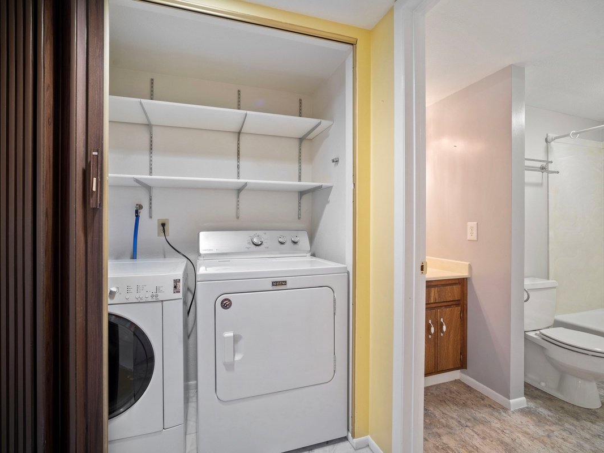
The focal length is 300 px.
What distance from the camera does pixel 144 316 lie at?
1374mm

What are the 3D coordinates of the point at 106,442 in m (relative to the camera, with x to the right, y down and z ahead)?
(-0.78, 0.87, 1.24)

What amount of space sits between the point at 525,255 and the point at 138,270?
3043 millimetres

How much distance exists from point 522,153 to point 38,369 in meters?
2.68

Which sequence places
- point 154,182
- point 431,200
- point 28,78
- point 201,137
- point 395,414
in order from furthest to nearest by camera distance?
point 431,200 > point 201,137 > point 154,182 > point 395,414 > point 28,78

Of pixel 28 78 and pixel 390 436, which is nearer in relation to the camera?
pixel 28 78

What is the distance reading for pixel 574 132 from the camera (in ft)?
8.04

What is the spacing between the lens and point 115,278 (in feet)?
4.38

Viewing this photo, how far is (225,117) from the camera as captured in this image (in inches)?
74.9

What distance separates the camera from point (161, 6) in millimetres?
1343

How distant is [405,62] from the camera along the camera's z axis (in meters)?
1.35

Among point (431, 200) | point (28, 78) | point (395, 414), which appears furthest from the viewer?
point (431, 200)

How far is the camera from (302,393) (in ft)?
5.05

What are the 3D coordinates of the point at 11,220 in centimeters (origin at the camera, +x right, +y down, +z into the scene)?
(-75, -2, 80)

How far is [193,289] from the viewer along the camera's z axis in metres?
2.19

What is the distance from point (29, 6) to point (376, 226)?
4.79ft

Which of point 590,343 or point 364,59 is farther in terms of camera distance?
point 590,343

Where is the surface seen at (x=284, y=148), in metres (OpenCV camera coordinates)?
(-0.13, -0.60, 2.36)

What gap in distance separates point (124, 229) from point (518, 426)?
272cm

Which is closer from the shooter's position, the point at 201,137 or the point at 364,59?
the point at 364,59

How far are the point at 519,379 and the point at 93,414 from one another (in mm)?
2406

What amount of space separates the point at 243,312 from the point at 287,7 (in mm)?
1473

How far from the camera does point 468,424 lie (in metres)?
1.80
